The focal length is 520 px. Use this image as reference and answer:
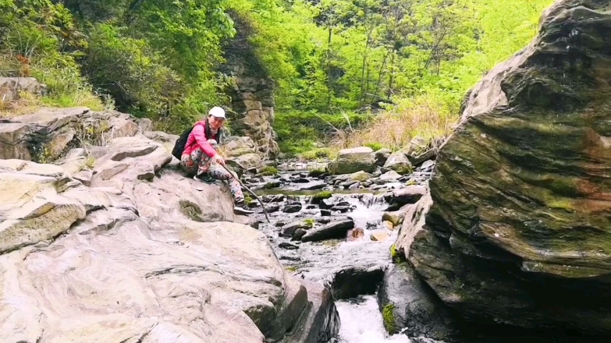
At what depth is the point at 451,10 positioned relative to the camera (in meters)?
33.4

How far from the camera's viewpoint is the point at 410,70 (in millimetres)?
34765

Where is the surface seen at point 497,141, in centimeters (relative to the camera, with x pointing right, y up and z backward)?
(226, 35, -597)

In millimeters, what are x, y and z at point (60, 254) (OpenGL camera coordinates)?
(-2390, -814, -5137)

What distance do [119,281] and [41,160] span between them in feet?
21.1

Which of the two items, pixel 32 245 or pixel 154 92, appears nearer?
pixel 32 245

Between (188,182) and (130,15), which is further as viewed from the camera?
(130,15)

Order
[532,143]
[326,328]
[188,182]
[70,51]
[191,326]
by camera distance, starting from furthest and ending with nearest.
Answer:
[70,51]
[188,182]
[326,328]
[532,143]
[191,326]

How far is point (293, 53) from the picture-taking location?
116 feet

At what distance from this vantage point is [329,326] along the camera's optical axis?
22.3 ft

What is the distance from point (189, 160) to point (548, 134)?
7234 millimetres

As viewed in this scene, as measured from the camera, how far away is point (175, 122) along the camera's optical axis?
828 inches

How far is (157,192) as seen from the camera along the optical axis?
8874 millimetres

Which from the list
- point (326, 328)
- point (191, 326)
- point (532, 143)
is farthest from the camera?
point (326, 328)

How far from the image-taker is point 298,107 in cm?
3684

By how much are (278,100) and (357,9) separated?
838 centimetres

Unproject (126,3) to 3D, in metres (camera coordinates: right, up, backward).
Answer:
(-6.24, 5.88, -18.47)

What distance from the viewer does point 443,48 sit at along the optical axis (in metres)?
35.4

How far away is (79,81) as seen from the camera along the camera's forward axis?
1500 cm

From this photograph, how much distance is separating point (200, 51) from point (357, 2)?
65.0ft

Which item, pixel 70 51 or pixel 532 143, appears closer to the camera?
pixel 532 143

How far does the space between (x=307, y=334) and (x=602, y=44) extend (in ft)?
15.1

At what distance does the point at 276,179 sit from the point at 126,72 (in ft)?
22.7
